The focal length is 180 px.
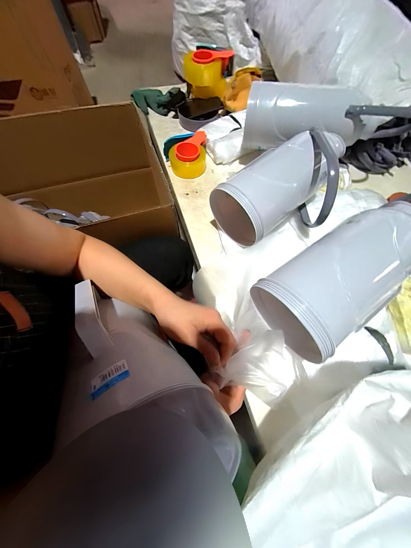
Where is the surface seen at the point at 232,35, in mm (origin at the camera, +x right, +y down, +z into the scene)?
(128, -1134, 847)

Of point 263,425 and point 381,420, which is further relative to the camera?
point 263,425

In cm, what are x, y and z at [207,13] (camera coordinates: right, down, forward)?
(1.5, -217.4, 148.8)

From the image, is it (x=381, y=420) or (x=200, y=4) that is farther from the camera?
(x=200, y=4)

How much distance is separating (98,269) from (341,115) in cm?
71.7

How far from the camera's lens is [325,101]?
48.0 cm

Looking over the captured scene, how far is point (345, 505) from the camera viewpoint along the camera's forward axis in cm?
23.6

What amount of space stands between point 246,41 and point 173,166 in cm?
80.8

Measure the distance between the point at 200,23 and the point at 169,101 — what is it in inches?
67.81

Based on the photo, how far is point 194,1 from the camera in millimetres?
1411

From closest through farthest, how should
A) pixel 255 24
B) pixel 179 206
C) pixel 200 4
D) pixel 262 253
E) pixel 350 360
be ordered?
pixel 350 360, pixel 262 253, pixel 179 206, pixel 255 24, pixel 200 4

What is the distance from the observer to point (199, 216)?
551 millimetres

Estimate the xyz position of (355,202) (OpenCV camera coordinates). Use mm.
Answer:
(411, -196, 490)

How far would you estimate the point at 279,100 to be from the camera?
1.646 ft

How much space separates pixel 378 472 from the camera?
23.3cm

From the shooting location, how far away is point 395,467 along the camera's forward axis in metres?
0.224

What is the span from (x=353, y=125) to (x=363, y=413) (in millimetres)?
668

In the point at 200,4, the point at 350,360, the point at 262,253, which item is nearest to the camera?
the point at 350,360

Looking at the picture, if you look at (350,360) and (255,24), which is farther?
(255,24)

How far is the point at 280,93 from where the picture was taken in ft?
1.616

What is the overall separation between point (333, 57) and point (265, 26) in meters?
0.534

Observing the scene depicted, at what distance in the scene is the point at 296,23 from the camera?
2.164 ft

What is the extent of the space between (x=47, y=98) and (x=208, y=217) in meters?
1.770
